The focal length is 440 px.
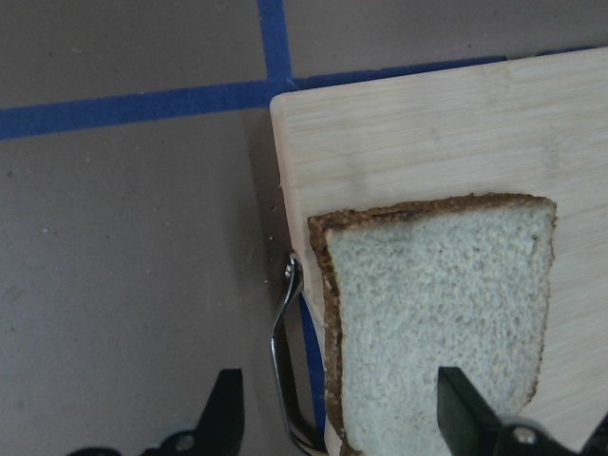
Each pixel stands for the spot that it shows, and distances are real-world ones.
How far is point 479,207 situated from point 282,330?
98 mm

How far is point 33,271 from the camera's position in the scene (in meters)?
0.162

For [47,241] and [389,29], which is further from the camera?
[389,29]

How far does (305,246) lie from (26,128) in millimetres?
108

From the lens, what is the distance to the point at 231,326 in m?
0.188

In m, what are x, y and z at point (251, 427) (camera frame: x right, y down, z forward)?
(-0.025, 0.090, 0.200)

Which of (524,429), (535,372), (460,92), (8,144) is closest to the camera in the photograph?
(524,429)

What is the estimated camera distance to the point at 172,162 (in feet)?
0.551

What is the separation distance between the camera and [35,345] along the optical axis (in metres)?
0.167

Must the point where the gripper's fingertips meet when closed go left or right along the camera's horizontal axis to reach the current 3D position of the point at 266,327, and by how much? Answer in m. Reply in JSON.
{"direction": "left", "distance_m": 0.029}

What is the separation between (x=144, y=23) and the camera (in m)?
0.156

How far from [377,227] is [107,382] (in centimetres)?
12.4

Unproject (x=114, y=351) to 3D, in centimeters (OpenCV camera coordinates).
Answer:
(-7.6, 4.9, 17.6)

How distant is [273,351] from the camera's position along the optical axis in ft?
0.635

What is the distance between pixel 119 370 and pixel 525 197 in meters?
0.184

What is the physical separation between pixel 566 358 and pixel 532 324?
0.171 feet

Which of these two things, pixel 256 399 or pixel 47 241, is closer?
pixel 47 241

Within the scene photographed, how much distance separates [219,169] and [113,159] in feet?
0.127

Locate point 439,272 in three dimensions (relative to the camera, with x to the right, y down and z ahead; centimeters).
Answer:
(5.4, 1.8, 18.1)

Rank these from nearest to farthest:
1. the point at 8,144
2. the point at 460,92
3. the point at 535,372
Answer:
the point at 8,144, the point at 460,92, the point at 535,372

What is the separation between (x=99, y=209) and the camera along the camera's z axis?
16.4cm

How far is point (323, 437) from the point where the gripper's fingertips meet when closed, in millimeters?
66

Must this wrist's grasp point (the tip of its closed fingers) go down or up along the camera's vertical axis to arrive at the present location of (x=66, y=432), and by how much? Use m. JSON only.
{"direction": "down", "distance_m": 0.025}

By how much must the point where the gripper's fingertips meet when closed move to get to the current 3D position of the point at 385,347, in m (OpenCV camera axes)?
(0.021, -0.008, 0.022)

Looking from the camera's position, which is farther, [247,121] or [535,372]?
[535,372]

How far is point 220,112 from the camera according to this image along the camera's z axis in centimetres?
16.9

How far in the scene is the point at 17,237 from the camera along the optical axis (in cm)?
15.8
